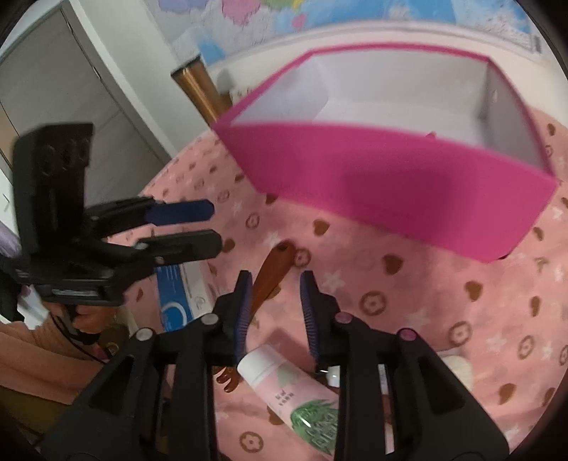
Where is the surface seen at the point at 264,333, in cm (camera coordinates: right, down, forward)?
(-0.9, 9.2, 16.5)

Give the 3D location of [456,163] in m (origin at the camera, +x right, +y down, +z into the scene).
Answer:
(0.096, -0.031, 0.083)

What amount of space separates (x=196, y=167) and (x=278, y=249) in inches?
11.41

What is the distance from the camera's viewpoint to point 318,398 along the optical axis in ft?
0.33

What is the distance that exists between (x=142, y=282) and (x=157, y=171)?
4.323 ft

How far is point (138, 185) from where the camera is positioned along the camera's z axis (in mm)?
1256

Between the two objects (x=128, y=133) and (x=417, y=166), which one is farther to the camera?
(x=128, y=133)

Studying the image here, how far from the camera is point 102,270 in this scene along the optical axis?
81 millimetres

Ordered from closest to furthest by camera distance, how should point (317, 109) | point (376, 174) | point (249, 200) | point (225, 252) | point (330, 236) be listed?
point (376, 174), point (330, 236), point (225, 252), point (249, 200), point (317, 109)

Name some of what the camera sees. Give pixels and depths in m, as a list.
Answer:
- pink tube (298,394): 0.103 m

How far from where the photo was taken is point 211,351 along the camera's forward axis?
0.07 meters

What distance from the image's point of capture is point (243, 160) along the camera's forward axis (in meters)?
0.23

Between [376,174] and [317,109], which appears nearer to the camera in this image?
[376,174]

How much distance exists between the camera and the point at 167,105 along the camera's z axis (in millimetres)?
923

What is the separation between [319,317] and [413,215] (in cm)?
11.3

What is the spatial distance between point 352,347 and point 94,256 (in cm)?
14.1

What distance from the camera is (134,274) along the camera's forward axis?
0.312 feet

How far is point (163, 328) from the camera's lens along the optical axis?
0.20m
